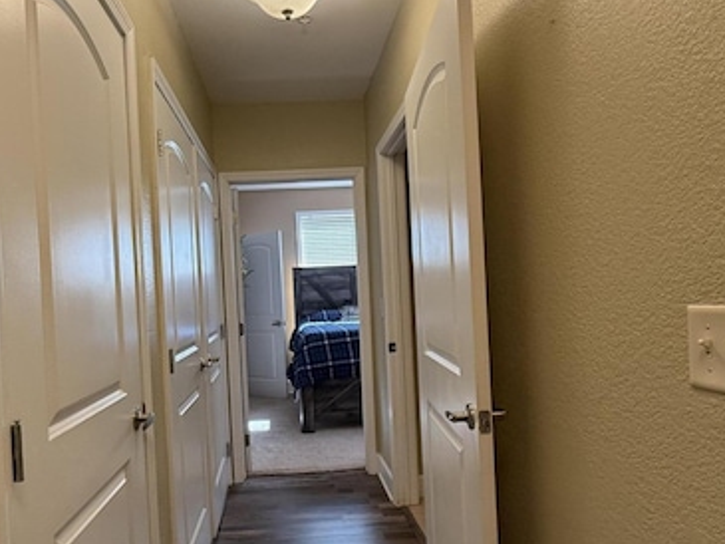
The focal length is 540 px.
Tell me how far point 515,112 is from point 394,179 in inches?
62.7

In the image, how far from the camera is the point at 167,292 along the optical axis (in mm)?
1805

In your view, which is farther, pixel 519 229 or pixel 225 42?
pixel 225 42

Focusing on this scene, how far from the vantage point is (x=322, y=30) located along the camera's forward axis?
2.61 metres

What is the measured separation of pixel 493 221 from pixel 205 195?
1.73m

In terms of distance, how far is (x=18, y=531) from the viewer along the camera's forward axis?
76 cm

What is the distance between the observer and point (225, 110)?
3364 millimetres

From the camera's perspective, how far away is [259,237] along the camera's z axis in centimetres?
624

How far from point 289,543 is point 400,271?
4.91ft

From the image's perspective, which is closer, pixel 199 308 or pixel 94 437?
pixel 94 437

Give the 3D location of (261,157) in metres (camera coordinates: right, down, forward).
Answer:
(-0.66, -0.71, 3.37)

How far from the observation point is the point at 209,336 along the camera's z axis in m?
2.70

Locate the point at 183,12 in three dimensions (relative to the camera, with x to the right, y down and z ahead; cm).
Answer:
(-79, -112, 231)

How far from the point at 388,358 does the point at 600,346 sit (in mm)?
1999

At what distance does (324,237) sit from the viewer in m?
6.54

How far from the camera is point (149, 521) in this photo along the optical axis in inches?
56.8

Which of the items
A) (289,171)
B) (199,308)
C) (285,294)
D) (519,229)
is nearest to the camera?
(519,229)

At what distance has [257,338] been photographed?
6199 millimetres

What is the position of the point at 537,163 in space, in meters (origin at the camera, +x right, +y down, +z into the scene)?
(0.39, -0.24, 1.30)

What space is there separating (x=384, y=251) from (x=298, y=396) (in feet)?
7.25

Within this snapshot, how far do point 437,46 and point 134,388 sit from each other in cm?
119

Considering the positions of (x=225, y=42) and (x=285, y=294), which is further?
(x=285, y=294)

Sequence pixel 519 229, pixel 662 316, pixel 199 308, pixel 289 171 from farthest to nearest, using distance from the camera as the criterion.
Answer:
pixel 289 171 → pixel 199 308 → pixel 519 229 → pixel 662 316
